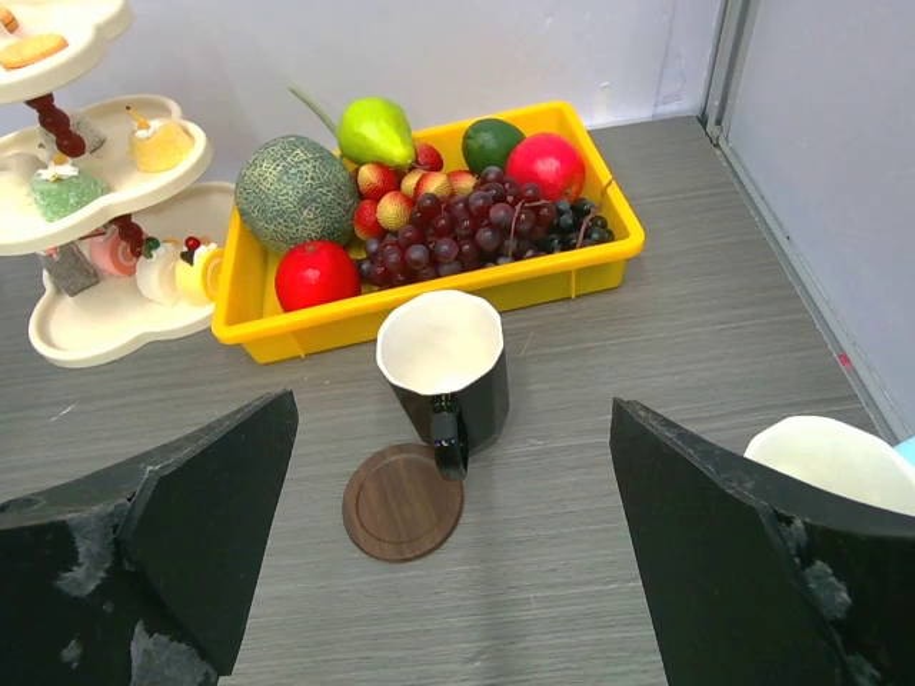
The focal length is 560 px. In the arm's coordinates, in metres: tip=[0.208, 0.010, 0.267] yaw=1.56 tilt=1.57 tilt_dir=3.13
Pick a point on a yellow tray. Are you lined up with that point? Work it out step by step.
Yellow tray: at (288, 342)
Where the gripper would land if it went straight down: (526, 633)
Gap right in the image ~ -0.189 m
Gap up in the image ~ 0.231 m
Image right, in the arm's axes = (cos(yaw), sin(yaw)) = (cos(1.56), sin(1.56)) = (0.011, 1.000)
Image up, in the arm's axes = (-sin(yaw), cos(yaw)) = (-1.000, 0.011)
Move = gap right * image right + gap up * image up = -0.189 * (0.011, 1.000) + 0.231 * (-1.000, 0.011) = (-0.233, -0.186) m
Goal = tip + move = (0.208, 0.010) + (-0.233, -0.186) = (-0.025, -0.176) m
Distance to move = sqrt((-0.233)**2 + (-0.186)**2) = 0.298 m
Lined up (within 0.02 m)? 0.298 >= 0.02, so no
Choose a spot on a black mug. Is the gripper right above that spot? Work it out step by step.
Black mug: at (439, 356)
Where the gripper would land if it went straight down: (526, 633)
Gap right in the image ~ -0.040 m
Gap up in the image ~ 0.152 m
Image right, in the arm's axes = (cos(yaw), sin(yaw)) = (cos(1.56), sin(1.56)) = (0.011, 1.000)
Image up, in the arm's axes = (-sin(yaw), cos(yaw)) = (-1.000, 0.011)
Move = gap right * image right + gap up * image up = -0.040 * (0.011, 1.000) + 0.152 * (-1.000, 0.011) = (-0.152, -0.038) m
Goal = tip + move = (0.208, 0.010) + (-0.152, -0.038) = (0.056, -0.028) m
Distance to move = sqrt((-0.152)**2 + (-0.038)**2) = 0.157 m
Lined up (within 0.02 m)? 0.157 >= 0.02, so no
